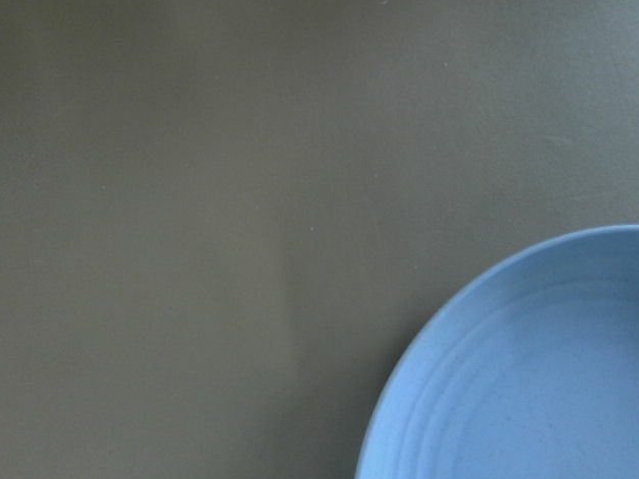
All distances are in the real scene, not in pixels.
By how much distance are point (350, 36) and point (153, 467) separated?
0.207m

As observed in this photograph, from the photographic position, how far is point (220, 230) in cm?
20.7

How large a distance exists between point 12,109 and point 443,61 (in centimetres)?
19.3

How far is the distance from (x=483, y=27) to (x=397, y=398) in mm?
169

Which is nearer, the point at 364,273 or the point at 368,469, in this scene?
the point at 368,469

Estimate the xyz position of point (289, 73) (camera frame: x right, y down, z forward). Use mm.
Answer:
(-13, -75, 214)

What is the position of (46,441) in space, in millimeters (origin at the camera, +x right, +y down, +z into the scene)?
(-114, 85, 196)

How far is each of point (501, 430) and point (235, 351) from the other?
11.5 cm

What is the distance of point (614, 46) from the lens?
221 millimetres

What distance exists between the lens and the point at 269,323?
20.4 cm

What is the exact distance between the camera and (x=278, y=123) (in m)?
0.212

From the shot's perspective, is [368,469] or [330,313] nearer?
[368,469]

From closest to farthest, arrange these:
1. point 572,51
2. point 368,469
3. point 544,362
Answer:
point 368,469
point 544,362
point 572,51

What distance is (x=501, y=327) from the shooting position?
190 mm

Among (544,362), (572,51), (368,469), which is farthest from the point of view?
(572,51)

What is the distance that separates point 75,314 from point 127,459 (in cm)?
6.5

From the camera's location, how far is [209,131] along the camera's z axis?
0.689 feet

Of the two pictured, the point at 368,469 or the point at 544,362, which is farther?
the point at 544,362

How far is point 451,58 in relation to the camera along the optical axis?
21.7cm

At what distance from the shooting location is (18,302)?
201 mm

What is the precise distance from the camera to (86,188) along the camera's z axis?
0.206 metres

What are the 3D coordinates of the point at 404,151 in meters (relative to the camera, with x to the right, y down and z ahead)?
(0.038, -0.040, 0.213)

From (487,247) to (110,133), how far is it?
0.174 m
